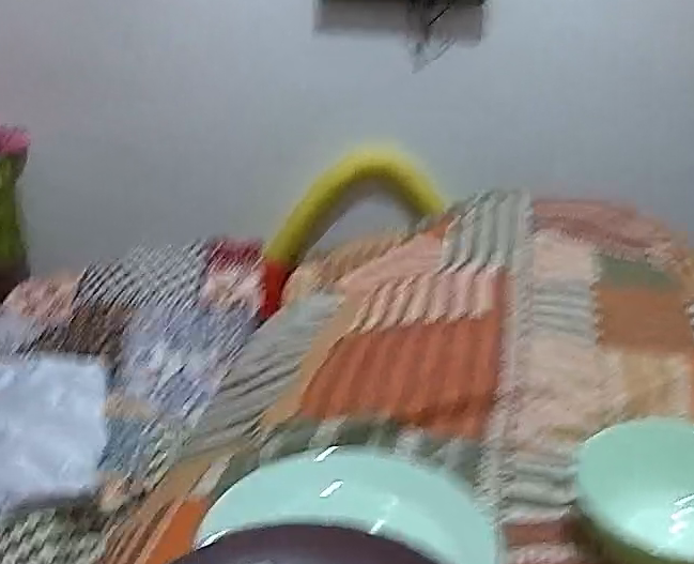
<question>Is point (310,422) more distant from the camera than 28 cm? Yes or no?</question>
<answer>yes</answer>
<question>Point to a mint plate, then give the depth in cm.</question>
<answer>(364,499), 43 cm</answer>
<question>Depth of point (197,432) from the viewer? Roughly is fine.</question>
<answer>65 cm</answer>
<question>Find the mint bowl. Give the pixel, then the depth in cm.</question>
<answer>(679,504), 39 cm</answer>
